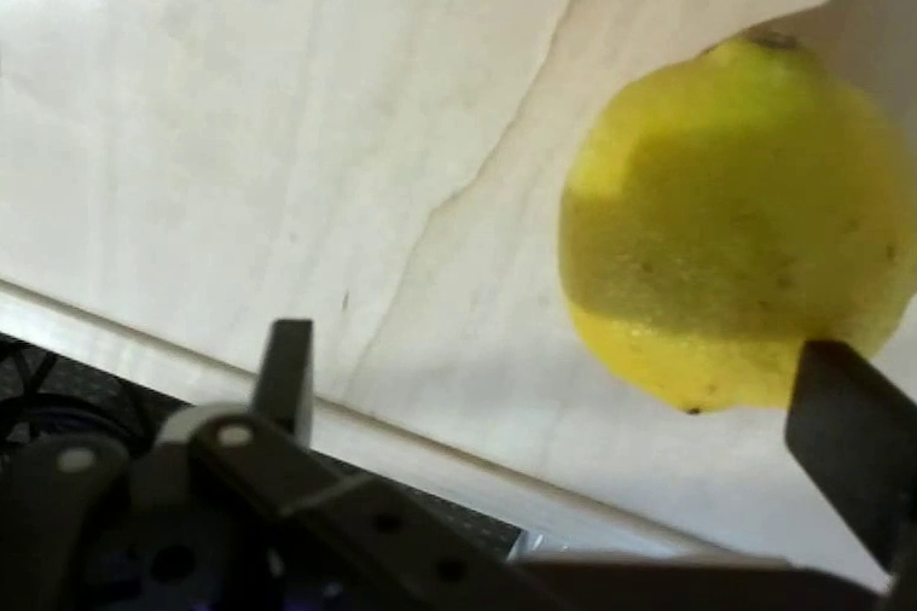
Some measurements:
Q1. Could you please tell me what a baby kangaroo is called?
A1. A baby kangaroo is called a joey.

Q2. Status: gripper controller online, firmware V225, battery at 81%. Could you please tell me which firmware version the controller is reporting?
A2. The controller is reporting firmware version V225.

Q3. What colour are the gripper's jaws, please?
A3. The gripper's jaws are black or very dark grey.

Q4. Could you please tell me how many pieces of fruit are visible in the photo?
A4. There is one piece of fruit visible.

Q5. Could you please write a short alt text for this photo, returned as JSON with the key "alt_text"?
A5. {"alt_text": "A yellow fruit partly in shadow on a pale wood-grain surface, seen past the dark jaws of a gripper."}

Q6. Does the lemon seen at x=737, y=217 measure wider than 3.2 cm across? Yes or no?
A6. yes

